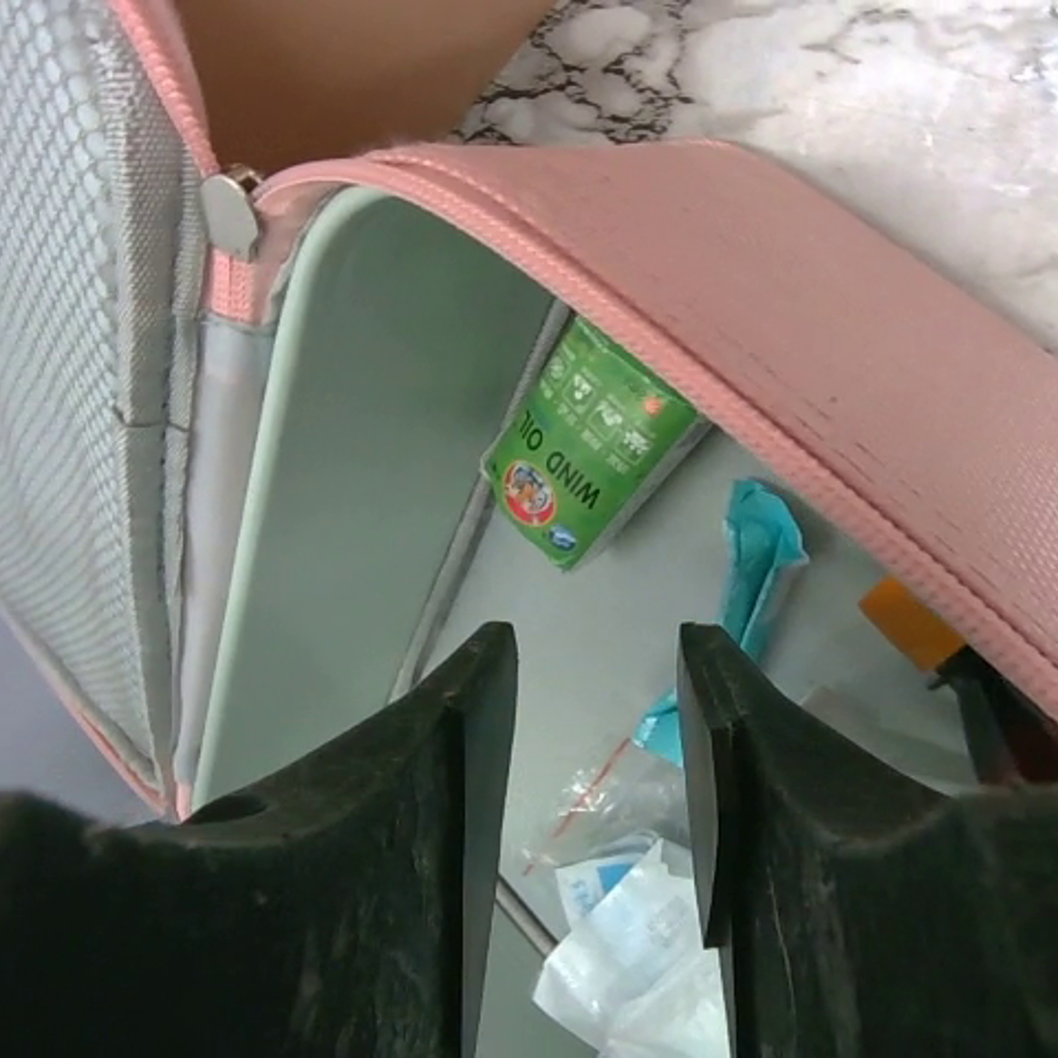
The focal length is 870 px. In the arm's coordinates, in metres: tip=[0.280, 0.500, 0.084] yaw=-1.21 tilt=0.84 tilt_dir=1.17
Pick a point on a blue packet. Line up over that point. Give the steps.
Blue packet: pixel (761, 530)
Spot straight below the gripper: (736, 562)
Offset right in the picture: about 0.004 m
Offset up in the picture: about 0.008 m
Picture right, in the arm's axes = (cos(yaw), sin(yaw)) = (cos(-1.21), sin(-1.21)) = (0.353, -0.936)
Picture up, in the arm's axes = (-sin(yaw), cos(yaw)) = (0.936, 0.353)
Move = offset right * picture right + offset up * picture up = 0.004 * (0.353, -0.936) + 0.008 * (0.936, 0.353) = (0.009, -0.001) m
Goal = tip + move = (0.280, 0.500) + (0.009, -0.001) = (0.289, 0.499) m
Length of the move = sqrt(0.009^2 + (-0.001)^2) = 0.009 m
Lined up before moving (within 0.02 m)? 0.009 < 0.02, so yes
